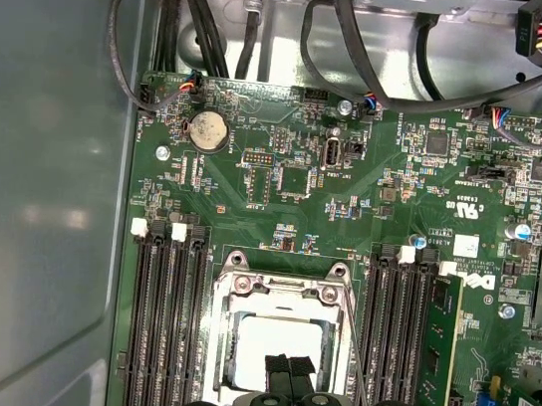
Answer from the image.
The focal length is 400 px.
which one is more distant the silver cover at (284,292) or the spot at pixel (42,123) the silver cover at (284,292)
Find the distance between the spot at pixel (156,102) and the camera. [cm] 21.5 cm
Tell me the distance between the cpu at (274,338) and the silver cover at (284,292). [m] 0.025 m
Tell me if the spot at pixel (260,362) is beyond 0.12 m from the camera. yes
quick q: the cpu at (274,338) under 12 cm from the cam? no
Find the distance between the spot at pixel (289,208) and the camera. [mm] 213 mm
